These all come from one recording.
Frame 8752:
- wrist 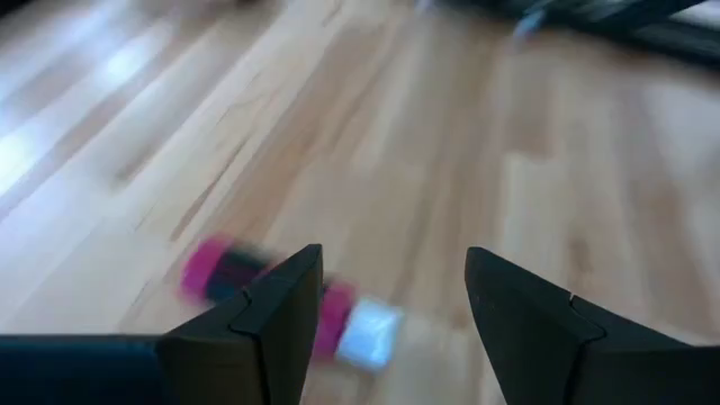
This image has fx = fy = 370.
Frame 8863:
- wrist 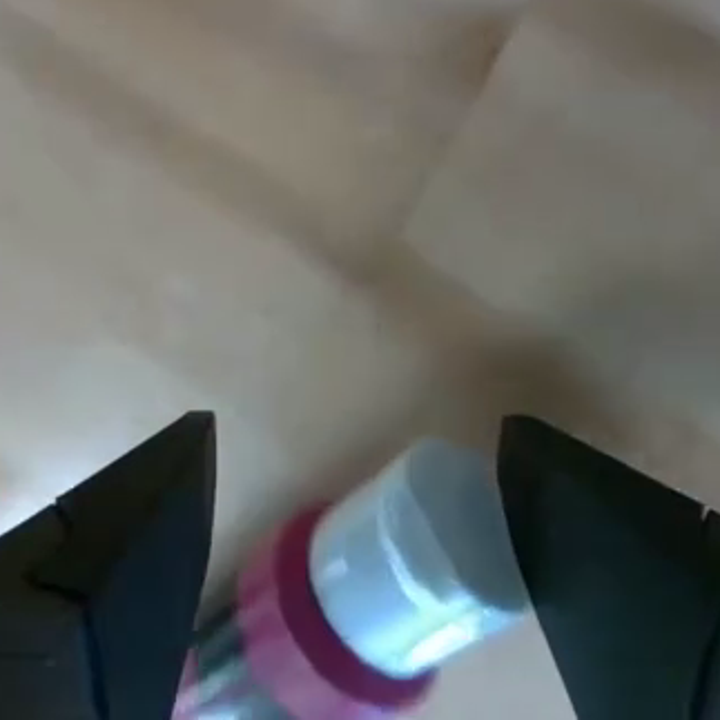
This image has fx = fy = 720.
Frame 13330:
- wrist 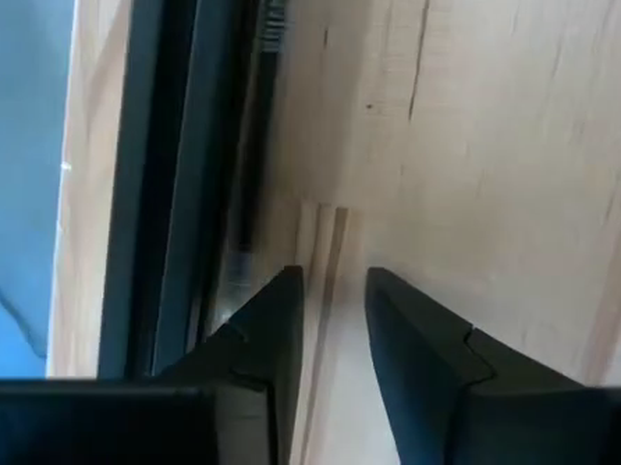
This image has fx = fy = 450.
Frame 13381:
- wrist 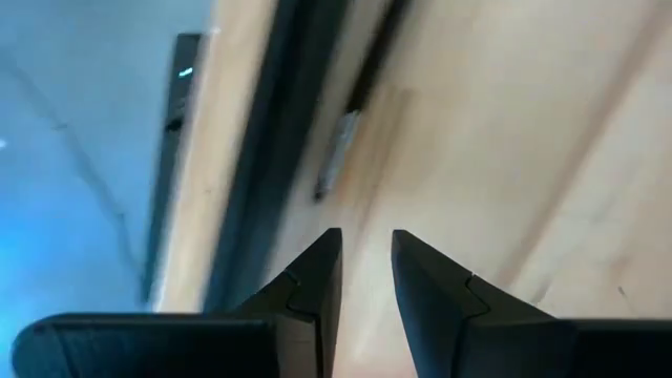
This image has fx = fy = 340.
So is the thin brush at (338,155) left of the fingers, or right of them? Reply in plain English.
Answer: For alignment with the thin brush at (338,155), the direction of travel is left.
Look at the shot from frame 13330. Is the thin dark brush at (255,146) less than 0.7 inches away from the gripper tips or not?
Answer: no
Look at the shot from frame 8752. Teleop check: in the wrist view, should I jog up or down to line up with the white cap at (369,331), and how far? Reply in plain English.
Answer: The up/down move of the end effector in its own frame that lines it up with the white cap at (369,331) is 2 inches down.
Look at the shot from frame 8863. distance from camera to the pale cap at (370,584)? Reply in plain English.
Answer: From the look of it, the pale cap at (370,584) is 4 inches from the camera.
